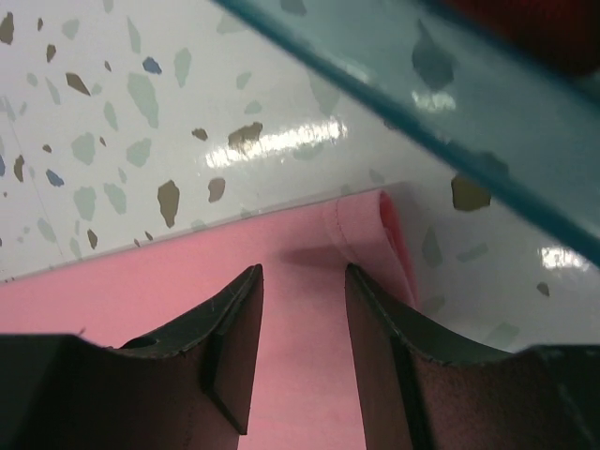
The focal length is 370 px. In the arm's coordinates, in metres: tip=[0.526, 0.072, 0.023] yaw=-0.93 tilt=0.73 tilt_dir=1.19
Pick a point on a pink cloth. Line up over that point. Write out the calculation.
Pink cloth: pixel (119, 295)
Spot straight below the gripper: (313, 268)
Gap right in the image ≈ -0.132 m
Gap up in the image ≈ -0.041 m
Image right, in the arm's axes = (cos(yaw), sin(yaw)) = (cos(-0.93), sin(-0.93)) = (0.598, -0.802)
Image up, in the arm's axes = (-sin(yaw), cos(yaw)) = (0.802, 0.598)
Move = gap right × image right + gap up × image up = -0.132 × (0.598, -0.802) + (-0.041) × (0.802, 0.598) = (-0.112, 0.081) m
Target = tip + move = (0.526, 0.072) + (-0.112, 0.081) = (0.414, 0.153) m
Length of the move = √((-0.112)² + 0.081²) = 0.138 m
Lined up before moving (within 0.02 m)? 0.138 ≥ 0.02, so no
